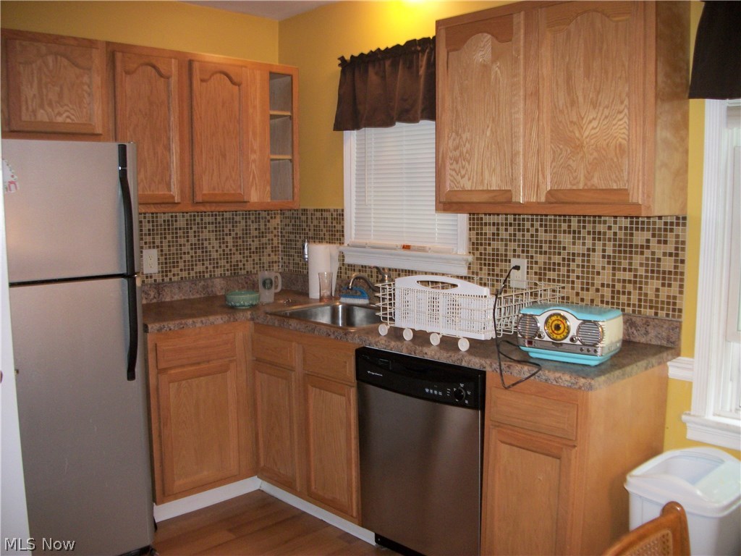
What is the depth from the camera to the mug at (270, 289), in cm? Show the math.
Edges: (269, 271), (269, 303)
Actual size across the view: about 16.2 cm
Size in pixels = 303 - 271 = 32 px
Focal length: about 690 px
Distance = focal length * actual size / size in pixels = 690 * 16.2 / 32 = 349.3 cm
